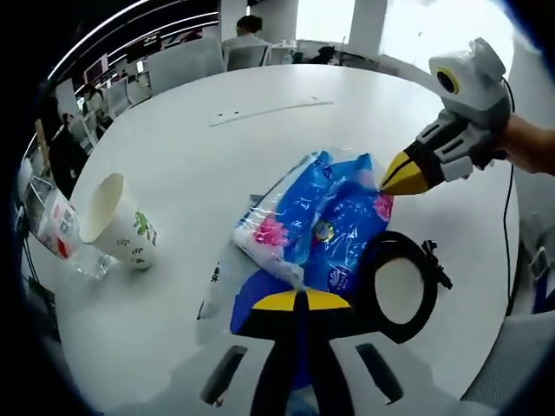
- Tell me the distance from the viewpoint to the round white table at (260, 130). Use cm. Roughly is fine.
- Looking through the camera, the round white table at (260, 130) is about 28 cm away.
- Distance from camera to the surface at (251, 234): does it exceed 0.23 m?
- No.
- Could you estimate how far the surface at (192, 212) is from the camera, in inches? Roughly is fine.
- From the viewpoint of this photo, the surface at (192, 212) is 7 in away.
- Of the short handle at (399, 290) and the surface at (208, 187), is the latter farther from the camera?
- Yes.
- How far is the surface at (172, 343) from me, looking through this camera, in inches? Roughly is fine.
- From where the picture was taken, the surface at (172, 343) is about 4 in away.
